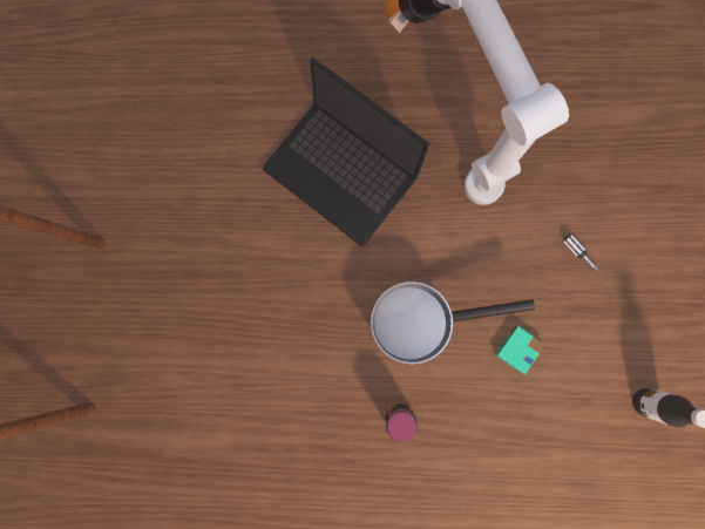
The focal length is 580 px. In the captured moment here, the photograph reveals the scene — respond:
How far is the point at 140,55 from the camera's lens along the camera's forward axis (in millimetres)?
1402

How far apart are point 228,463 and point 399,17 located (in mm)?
1009

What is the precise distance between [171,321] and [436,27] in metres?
0.930

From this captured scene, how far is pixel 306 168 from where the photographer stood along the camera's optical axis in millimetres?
1333

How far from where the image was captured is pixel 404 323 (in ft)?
4.225

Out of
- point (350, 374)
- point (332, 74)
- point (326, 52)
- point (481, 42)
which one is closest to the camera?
point (481, 42)

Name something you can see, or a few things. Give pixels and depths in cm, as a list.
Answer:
- box (520, 350): 124.1 cm
- laptop (347, 157): 132.9 cm
- screwdriver (578, 250): 126.3 cm
- jar (401, 422): 115.6 cm

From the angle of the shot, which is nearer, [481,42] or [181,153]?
[481,42]

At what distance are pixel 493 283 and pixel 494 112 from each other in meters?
0.399

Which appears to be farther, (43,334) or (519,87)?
(43,334)

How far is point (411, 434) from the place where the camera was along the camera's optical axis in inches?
45.38

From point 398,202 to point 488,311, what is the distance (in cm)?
32.8

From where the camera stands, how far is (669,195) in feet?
4.223

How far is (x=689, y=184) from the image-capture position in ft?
4.222

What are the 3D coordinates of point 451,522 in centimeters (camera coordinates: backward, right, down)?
(-123.9, 21.2, 55.4)

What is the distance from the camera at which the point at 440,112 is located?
134.1 cm

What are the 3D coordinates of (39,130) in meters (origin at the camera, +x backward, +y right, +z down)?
(-1.397, -0.759, -0.324)

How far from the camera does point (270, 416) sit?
4.223ft
